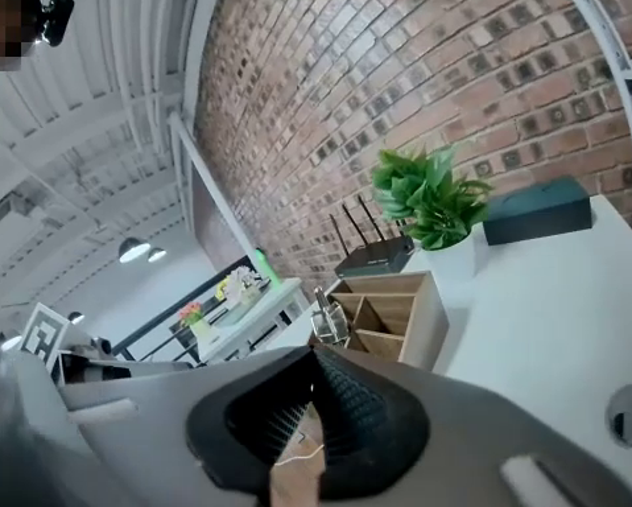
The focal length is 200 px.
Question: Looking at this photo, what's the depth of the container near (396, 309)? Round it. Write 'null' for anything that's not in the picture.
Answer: 28 centimetres.

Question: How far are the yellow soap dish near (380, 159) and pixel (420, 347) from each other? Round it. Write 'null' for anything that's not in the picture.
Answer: null

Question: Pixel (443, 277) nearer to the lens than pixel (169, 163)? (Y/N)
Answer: Y.

